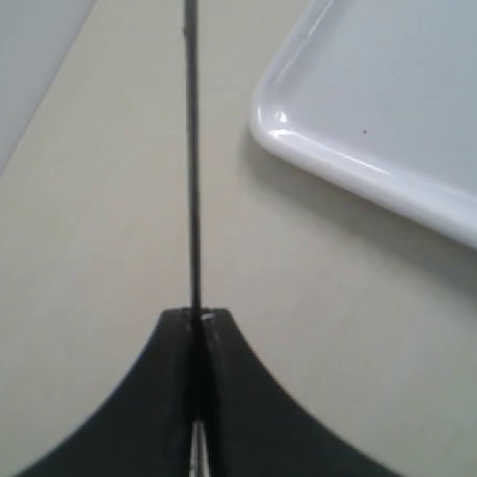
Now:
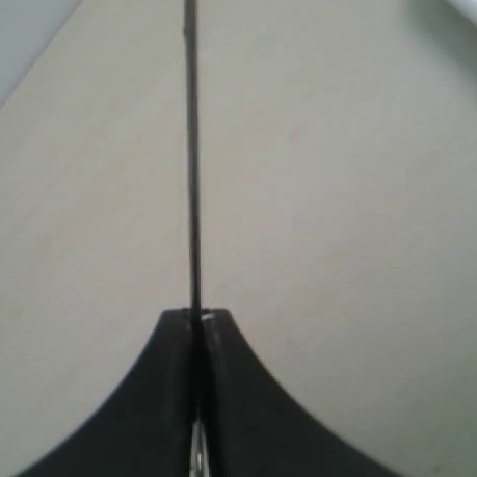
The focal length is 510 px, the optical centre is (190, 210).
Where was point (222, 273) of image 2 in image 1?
out of view
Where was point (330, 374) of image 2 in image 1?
out of view
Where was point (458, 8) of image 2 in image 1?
[285, 158]
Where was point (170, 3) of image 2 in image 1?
[43, 212]
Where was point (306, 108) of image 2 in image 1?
[175, 285]
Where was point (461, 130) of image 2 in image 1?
[321, 274]
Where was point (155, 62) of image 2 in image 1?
[34, 272]
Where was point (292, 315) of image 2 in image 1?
out of view
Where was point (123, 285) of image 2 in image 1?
out of view
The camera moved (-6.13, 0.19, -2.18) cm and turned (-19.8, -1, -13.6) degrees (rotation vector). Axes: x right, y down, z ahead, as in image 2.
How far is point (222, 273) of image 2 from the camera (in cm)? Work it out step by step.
In image 1: out of view, so can't triangulate
Depth by eye ≈ 27.0 cm
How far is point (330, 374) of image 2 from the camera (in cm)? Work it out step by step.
In image 1: out of view, so can't triangulate
Depth by eye ≈ 23.1 cm
